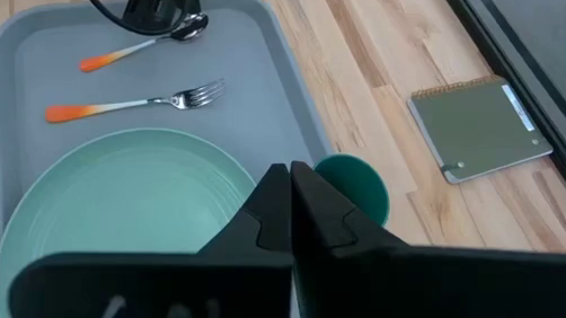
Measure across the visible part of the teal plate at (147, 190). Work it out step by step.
Actual span ~ 23.6 cm
Edges: (0, 245), (238, 163)
Apparent span = sqrt((238 - 0)**2 + (245 - 163)**2) = 252 px
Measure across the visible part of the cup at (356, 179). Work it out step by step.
Actual span ~ 7.2 cm
Edges: (329, 156), (390, 209)
Apparent span = sqrt((390 - 329)**2 + (209 - 156)**2) = 81 px
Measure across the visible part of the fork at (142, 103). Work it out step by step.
Actual span ~ 21.3 cm
Edges: (47, 119), (224, 91)
Apparent span = sqrt((224 - 47)**2 + (119 - 91)**2) = 179 px
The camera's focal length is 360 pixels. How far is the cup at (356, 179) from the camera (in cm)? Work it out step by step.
Distance from the camera = focal length * actual span / apparent span = 360 * 7.2 / 81 = 32.0 cm
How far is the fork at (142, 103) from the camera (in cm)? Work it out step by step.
Distance from the camera = focal length * actual span / apparent span = 360 * 21.3 / 179 = 42.8 cm
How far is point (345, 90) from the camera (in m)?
0.510
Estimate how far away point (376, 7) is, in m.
0.597
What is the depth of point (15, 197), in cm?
36.1
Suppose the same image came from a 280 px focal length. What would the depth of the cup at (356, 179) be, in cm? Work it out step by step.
Distance from the camera = focal length * actual span / apparent span = 280 * 7.2 / 81 = 24.9 cm
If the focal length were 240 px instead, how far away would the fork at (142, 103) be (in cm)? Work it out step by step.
Distance from the camera = focal length * actual span / apparent span = 240 * 21.3 / 179 = 28.6 cm
